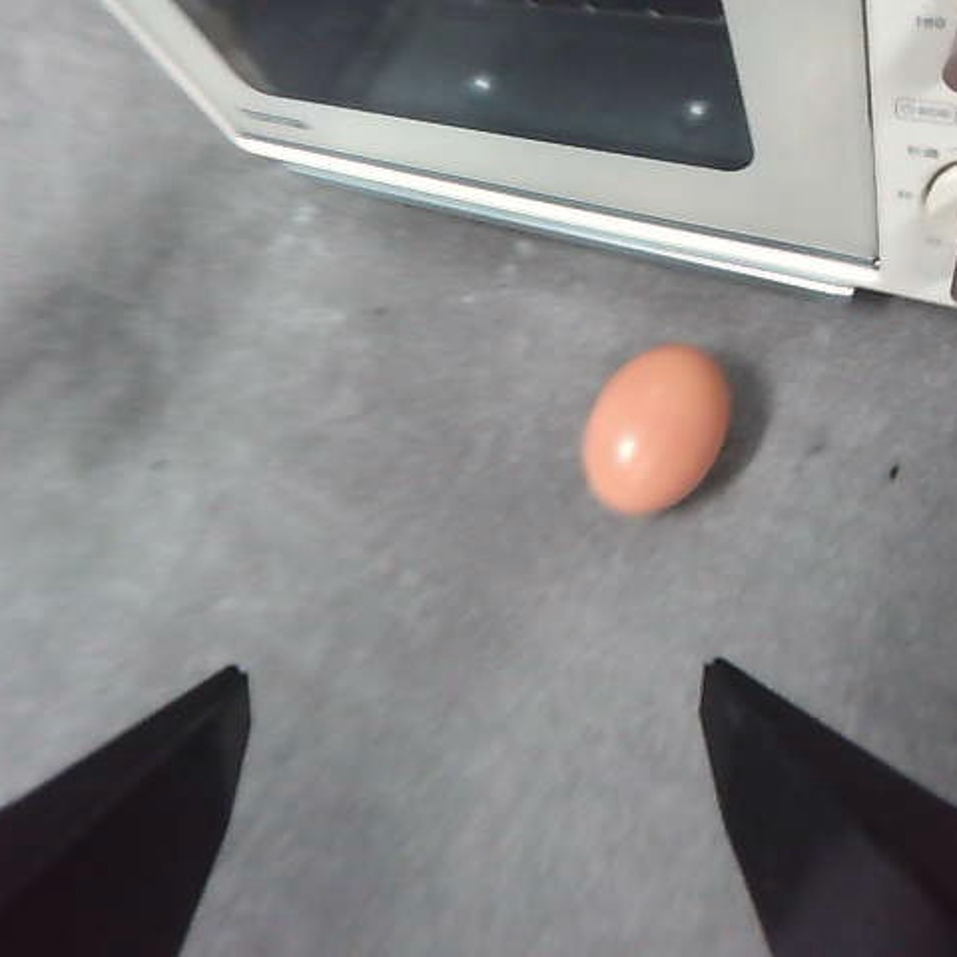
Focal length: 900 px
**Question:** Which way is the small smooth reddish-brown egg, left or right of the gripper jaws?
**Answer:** Right

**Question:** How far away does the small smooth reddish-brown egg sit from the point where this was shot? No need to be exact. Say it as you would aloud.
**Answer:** Eleven inches

